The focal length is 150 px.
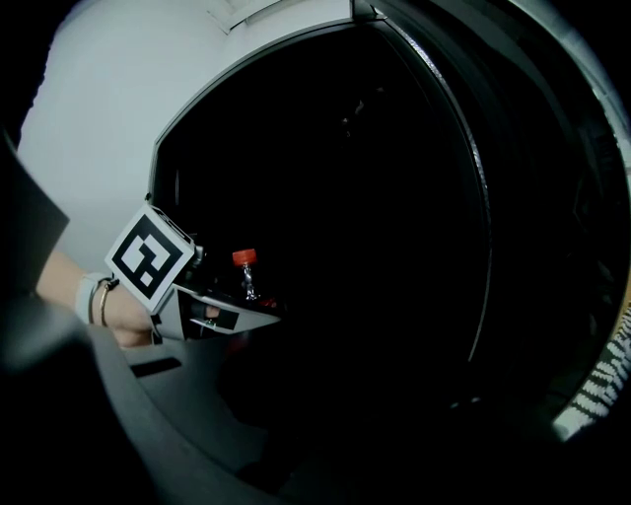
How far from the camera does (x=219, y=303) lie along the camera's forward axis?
0.119 meters

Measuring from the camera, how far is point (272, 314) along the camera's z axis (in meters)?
0.140

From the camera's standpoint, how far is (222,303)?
120mm
